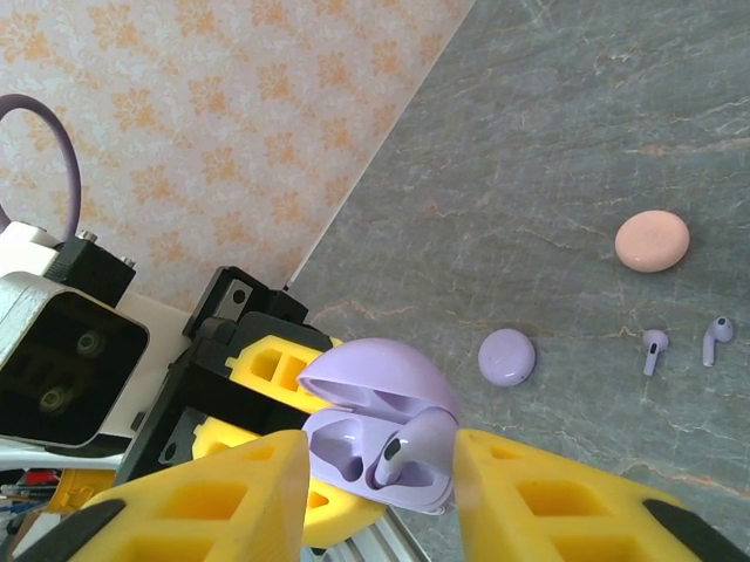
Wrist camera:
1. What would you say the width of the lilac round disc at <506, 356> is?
4.8 cm.
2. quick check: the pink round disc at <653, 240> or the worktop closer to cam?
The pink round disc.
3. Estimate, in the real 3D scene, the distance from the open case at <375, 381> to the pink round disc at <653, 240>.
30.6 cm.
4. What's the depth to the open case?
11.5 cm.
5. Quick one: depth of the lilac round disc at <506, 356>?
38.1 cm.
